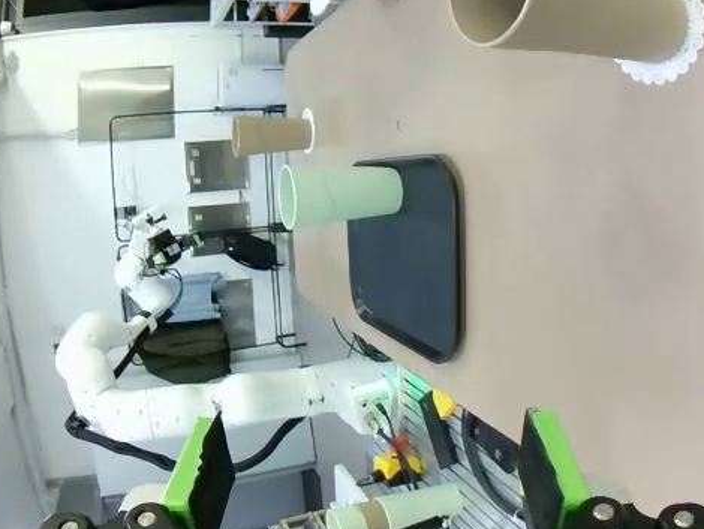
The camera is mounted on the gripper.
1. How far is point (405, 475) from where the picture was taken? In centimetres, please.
~109.7 cm
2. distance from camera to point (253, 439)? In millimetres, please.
~4542 mm
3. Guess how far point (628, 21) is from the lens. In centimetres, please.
~27.6 cm
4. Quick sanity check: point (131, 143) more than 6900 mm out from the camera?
nope
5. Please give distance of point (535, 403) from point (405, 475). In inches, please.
~26.0 in
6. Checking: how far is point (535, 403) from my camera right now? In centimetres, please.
~51.9 cm
